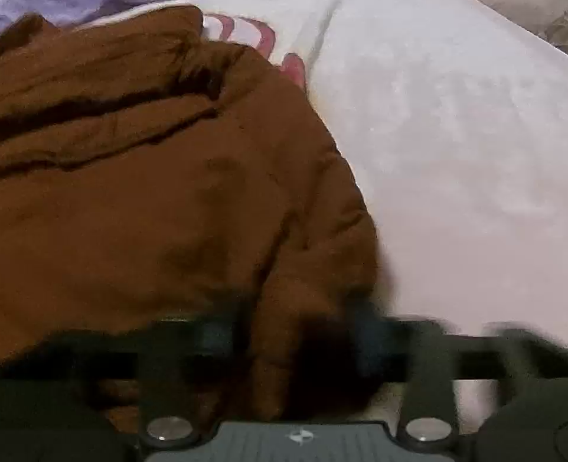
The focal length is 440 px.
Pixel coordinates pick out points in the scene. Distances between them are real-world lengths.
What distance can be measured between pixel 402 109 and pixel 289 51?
143 millimetres

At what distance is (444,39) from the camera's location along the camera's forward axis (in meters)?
0.356

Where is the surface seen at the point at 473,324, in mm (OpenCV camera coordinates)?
(72, 37, 157)

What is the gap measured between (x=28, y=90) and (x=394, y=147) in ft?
0.880

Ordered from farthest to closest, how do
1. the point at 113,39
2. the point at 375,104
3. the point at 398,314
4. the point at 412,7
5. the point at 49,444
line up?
the point at 412,7
the point at 113,39
the point at 375,104
the point at 398,314
the point at 49,444

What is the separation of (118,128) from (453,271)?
207 millimetres

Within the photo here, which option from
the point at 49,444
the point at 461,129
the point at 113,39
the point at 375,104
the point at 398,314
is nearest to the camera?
the point at 49,444

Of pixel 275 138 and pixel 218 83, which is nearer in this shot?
pixel 275 138

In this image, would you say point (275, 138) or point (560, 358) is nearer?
point (560, 358)

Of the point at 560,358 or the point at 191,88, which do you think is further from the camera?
the point at 191,88

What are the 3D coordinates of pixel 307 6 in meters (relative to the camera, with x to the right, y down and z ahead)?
(0.026, -0.262, 0.470)

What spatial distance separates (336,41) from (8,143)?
0.948ft

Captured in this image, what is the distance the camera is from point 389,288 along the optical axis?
0.177 meters

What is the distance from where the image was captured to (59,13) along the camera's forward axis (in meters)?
0.586

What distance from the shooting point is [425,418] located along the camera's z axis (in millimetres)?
61

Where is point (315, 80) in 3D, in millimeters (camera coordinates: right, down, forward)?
(23, -113, 319)

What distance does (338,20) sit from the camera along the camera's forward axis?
41.9cm

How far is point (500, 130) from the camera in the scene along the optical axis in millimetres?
247

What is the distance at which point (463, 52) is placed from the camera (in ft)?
1.095

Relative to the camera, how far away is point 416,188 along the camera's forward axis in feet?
0.720

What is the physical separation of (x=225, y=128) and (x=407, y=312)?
0.141m

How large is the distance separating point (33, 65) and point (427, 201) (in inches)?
12.50

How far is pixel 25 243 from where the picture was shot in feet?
0.622
